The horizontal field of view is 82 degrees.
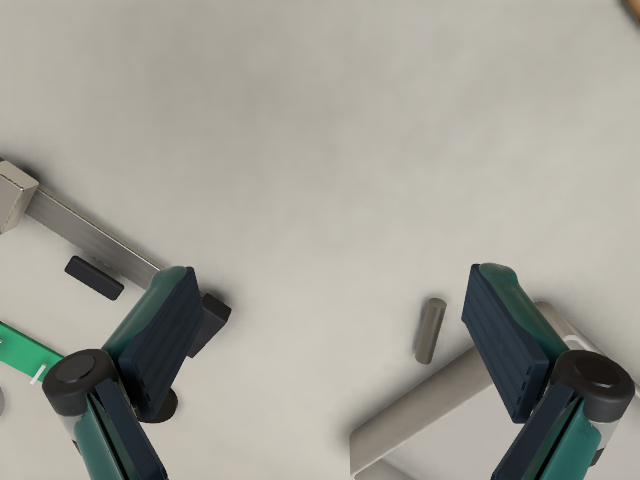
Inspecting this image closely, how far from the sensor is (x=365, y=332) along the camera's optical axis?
35.8 cm

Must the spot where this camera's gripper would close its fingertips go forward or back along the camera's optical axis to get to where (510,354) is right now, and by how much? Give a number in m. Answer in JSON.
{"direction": "back", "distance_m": 0.035}

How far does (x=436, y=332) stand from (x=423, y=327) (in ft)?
0.04

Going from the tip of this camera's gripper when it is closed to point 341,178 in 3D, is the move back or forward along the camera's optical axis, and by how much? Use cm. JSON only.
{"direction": "forward", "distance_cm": 15.6}

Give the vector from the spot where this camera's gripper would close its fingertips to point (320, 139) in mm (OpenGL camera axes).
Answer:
(-4, 95, -143)

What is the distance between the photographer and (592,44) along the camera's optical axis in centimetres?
24.3

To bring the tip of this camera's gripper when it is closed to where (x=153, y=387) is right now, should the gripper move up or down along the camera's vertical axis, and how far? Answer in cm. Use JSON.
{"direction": "down", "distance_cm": 2.2}

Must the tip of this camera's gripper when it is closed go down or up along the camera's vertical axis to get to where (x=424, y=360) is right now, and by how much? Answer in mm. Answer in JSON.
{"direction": "down", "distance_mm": 96}

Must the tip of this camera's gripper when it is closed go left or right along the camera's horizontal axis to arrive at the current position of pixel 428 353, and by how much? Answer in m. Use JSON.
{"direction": "right", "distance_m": 0.098}

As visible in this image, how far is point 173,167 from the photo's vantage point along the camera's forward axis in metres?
0.29

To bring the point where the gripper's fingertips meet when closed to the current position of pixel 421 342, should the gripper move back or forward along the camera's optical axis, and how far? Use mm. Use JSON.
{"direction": "forward", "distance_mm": 210}

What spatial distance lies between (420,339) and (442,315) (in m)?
0.04

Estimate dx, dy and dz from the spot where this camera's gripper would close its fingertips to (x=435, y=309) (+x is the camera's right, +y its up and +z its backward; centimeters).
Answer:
(9.8, -4.2, -18.9)

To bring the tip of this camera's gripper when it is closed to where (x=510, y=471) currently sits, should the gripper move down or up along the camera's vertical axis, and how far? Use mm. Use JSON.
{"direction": "down", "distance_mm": 23}

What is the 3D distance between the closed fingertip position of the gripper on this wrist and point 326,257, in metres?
0.19

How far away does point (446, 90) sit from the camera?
0.851 ft

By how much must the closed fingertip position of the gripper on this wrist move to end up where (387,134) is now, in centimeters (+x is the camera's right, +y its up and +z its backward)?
(4.6, 9.7, -13.9)

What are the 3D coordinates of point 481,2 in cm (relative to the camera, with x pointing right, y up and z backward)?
(10.3, 15.2, -23.6)

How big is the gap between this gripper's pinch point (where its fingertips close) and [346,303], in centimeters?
21.3

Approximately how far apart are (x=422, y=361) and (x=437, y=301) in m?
0.06
